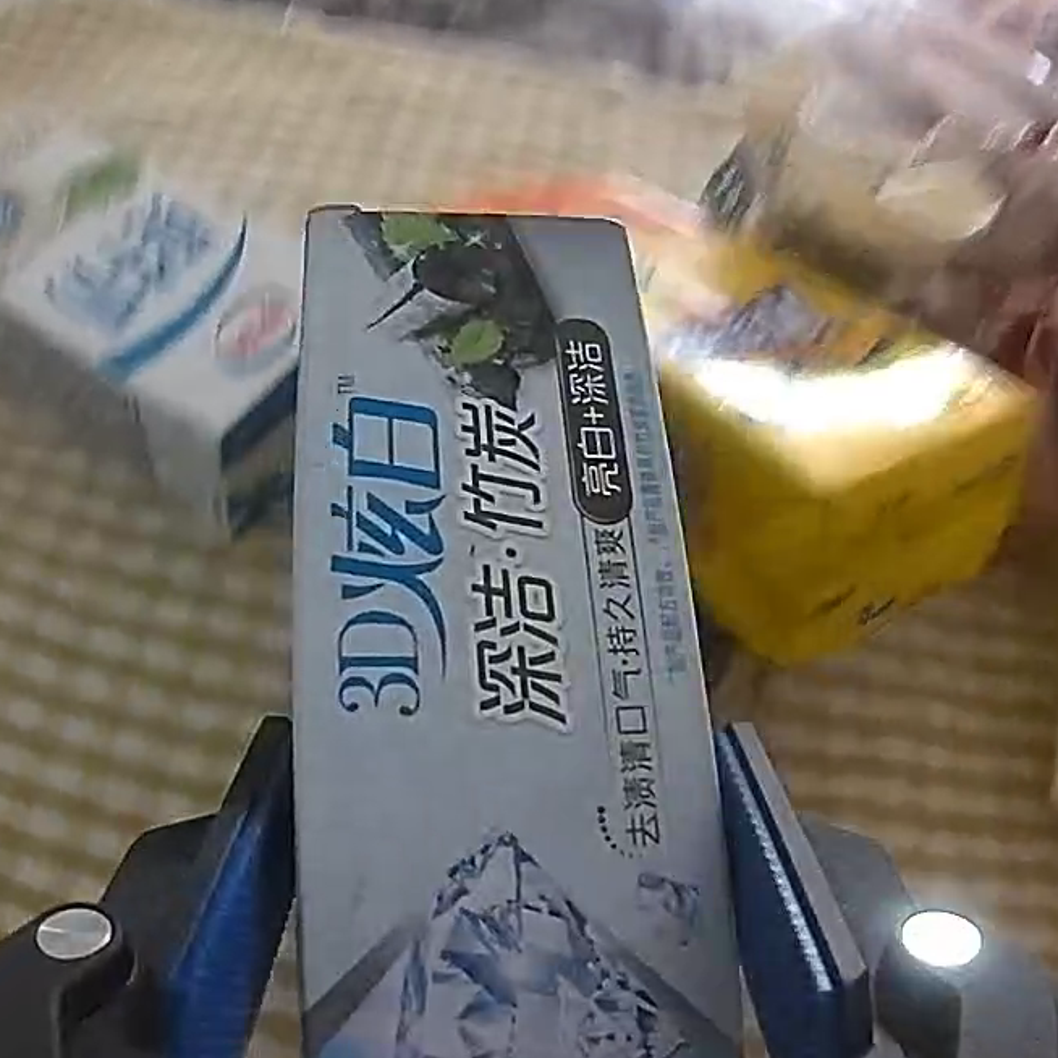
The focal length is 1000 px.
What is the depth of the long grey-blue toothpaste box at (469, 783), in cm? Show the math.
Actual size ≈ 4.9 cm
Opposite edges: (294, 793), (718, 770)
Size in the image = sqrt((718 - 294)^2 + (793 - 770)^2) = 425 px
Distance = focal length * actual size / size in the image = 1000 * 4.9 / 425 = 11.5 cm
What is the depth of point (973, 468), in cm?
16.9
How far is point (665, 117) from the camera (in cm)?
31.9
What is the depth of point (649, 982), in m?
0.099
